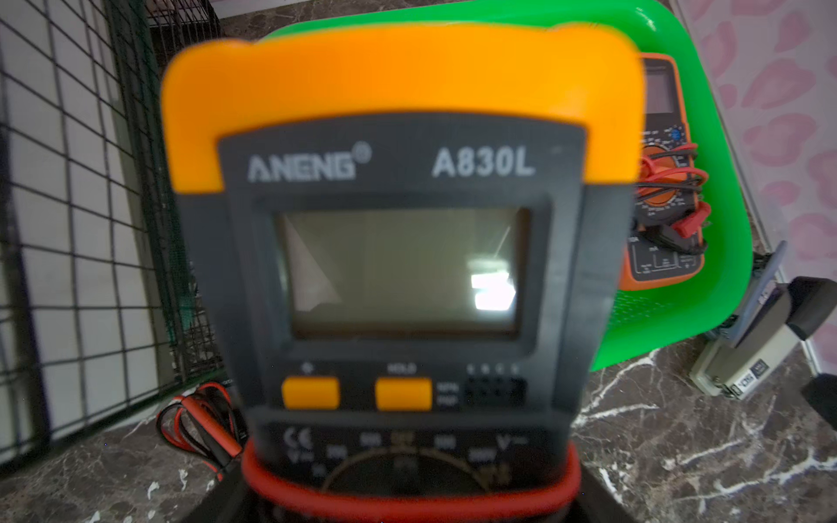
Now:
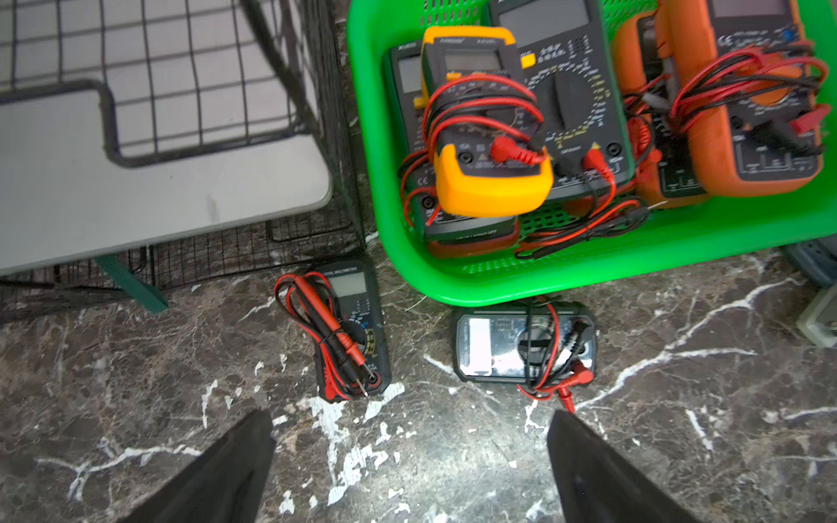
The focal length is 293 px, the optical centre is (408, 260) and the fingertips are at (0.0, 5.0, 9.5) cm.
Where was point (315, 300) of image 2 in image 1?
[207, 424]
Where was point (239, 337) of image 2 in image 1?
[126, 456]
